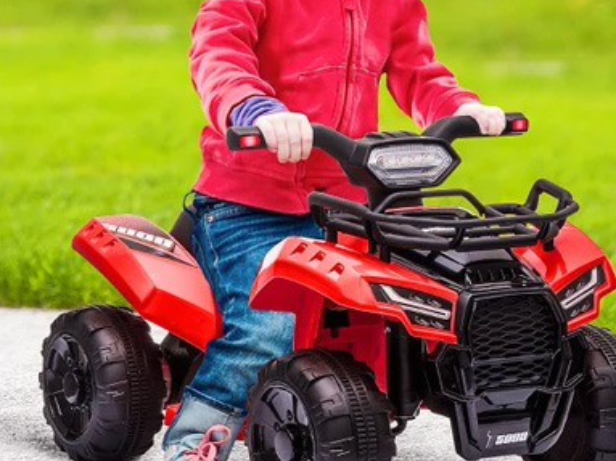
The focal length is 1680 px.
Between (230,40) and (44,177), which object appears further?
(44,177)

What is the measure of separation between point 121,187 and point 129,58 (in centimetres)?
553

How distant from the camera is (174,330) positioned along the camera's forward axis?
413cm

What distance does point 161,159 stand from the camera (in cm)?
969

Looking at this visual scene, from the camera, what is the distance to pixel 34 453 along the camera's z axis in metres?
4.48

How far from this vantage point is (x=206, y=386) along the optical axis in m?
4.09

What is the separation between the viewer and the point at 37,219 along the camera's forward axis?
25.4ft

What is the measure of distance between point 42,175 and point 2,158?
33.9 inches

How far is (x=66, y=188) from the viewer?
850 cm

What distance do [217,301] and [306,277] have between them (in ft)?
1.97

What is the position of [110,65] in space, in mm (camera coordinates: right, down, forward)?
(-1584, -1327, 13474)

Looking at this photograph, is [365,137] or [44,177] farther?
[44,177]

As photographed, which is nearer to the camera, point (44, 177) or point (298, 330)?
point (298, 330)

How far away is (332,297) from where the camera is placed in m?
3.56

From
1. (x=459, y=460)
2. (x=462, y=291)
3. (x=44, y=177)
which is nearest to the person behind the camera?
(x=462, y=291)

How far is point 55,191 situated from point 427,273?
16.6 ft

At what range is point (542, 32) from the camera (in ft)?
52.6

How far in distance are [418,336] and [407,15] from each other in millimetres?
1074

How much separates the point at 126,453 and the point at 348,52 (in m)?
1.18

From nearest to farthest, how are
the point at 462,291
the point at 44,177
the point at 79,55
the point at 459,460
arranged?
the point at 462,291 → the point at 459,460 → the point at 44,177 → the point at 79,55

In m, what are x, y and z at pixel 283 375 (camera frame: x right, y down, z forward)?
(-0.05, 0.32, 3.73)

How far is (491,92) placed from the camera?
12.2 metres

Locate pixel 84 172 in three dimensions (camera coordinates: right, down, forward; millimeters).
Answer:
(-1227, -318, 9246)
